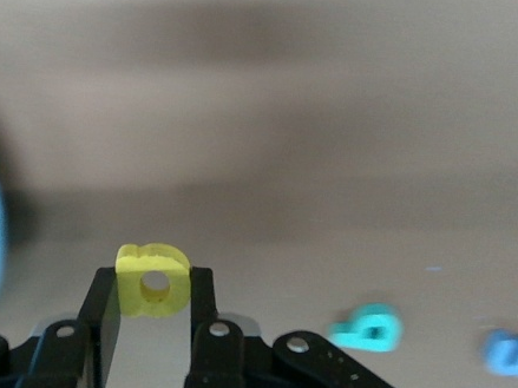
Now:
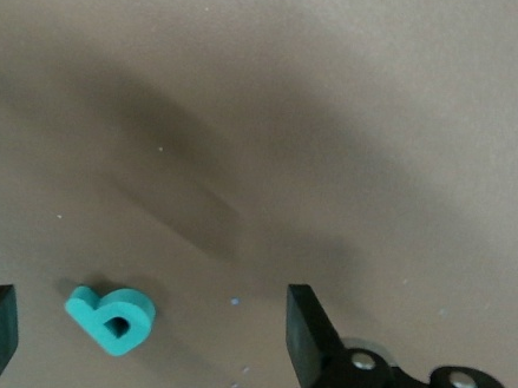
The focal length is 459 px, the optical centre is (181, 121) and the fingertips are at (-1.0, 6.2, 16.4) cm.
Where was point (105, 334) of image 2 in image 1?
[367, 342]
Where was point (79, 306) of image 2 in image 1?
[337, 336]
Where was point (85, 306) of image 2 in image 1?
[340, 334]
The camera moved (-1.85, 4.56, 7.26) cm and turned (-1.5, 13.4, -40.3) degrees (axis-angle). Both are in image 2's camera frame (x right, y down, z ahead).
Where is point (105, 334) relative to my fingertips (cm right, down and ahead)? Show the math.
Same point in image 1: (367, 342)
Lens distortion: small, but there's too little parallax to triangulate reliably
Estimated depth ≈ 18.0 cm
Right of the camera = (x − centre x) × depth / focal length = (105 − 181) × 18.0 / 459 = -3.0 cm
Down from the camera = (y − centre y) × depth / focal length = (334 − 121) × 18.0 / 459 = 8.4 cm
Offset = (right, down, depth) − fingertips = (-3.0, 8.4, 18.0) − (-1.0, 6.2, 16.4) = (-2.0, 2.2, 1.6) cm
Between the fingers? no
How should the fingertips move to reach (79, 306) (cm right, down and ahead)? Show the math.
Same point in image 1: (337, 336)
Lens distortion: small, but there's too little parallax to triangulate reliably
Estimated depth ≈ 17.7 cm
Right of the camera = (x − centre x) × depth / focal length = (79 − 181) × 17.7 / 459 = -3.9 cm
Down from the camera = (y − centre y) × depth / focal length = (306 − 121) × 17.7 / 459 = 7.1 cm
Offset = (right, down, depth) − fingertips = (-3.9, 7.1, 17.7) − (-1.0, 6.2, 16.4) = (-2.9, 0.9, 1.3) cm
Between the fingers? maybe
